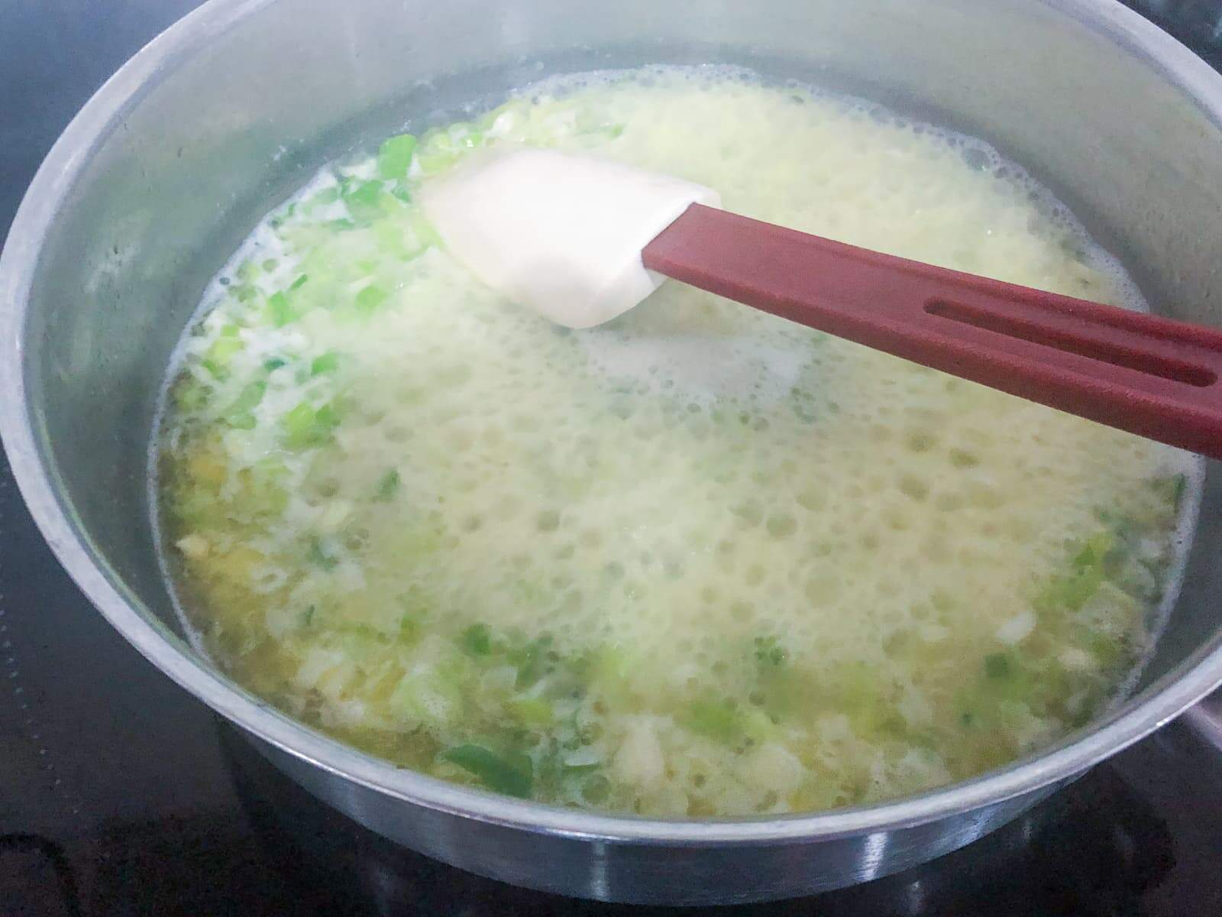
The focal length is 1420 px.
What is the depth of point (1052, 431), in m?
0.342
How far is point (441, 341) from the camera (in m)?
0.363
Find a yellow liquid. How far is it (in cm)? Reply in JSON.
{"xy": [659, 487], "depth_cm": 33.2}
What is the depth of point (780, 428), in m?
0.343
